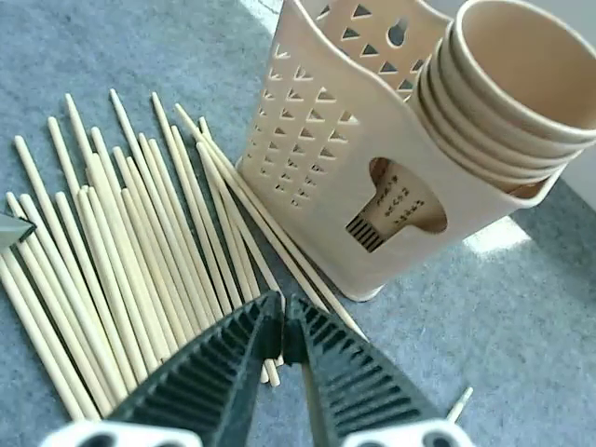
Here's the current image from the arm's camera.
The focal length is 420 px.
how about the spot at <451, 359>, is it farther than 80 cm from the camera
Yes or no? no
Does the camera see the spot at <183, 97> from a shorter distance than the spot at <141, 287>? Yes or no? no
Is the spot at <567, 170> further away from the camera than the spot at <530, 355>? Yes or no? yes
